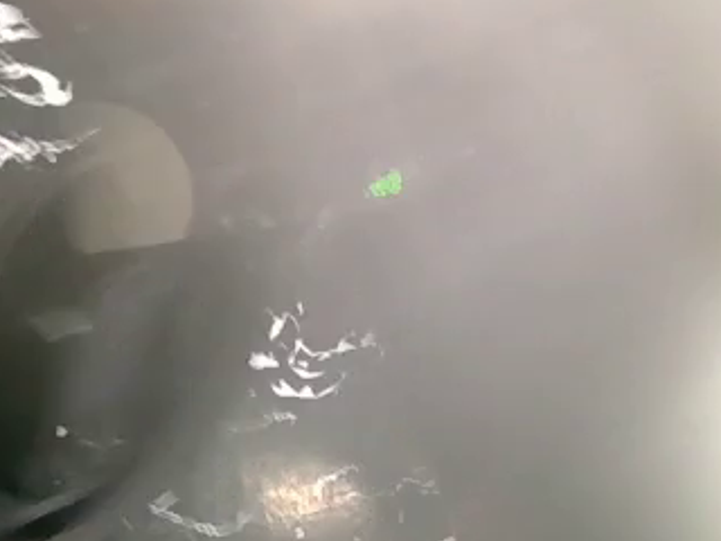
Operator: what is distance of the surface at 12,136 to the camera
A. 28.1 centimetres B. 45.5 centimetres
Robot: B
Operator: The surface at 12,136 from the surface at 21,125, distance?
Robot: 0.8 centimetres
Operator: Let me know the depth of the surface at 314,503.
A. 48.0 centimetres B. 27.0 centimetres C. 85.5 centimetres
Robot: A
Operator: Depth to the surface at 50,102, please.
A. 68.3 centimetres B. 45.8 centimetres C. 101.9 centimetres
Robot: B
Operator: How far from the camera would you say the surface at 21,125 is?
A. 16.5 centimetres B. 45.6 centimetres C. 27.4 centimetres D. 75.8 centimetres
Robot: B
